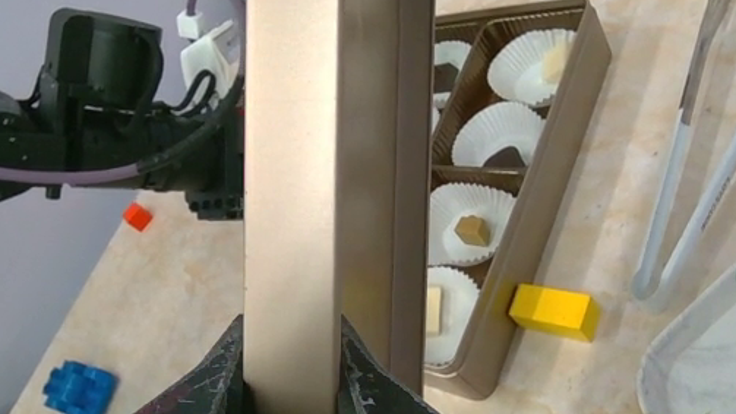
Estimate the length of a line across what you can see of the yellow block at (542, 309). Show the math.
Real size ≈ 5.4 cm
Endpoints: (512, 303), (597, 320)
Size in the image = sqrt((597 - 512)^2 + (320 - 303)^2) = 87 px
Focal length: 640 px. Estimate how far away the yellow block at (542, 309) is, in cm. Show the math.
Depth = focal length * real size / size in the image = 640 * 5.4 / 87 = 39.7 cm
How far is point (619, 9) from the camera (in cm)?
54.4
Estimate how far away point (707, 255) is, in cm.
40.3
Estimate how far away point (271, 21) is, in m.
0.099
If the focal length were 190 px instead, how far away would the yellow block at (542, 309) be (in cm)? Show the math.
Depth = focal length * real size / size in the image = 190 * 5.4 / 87 = 11.8 cm
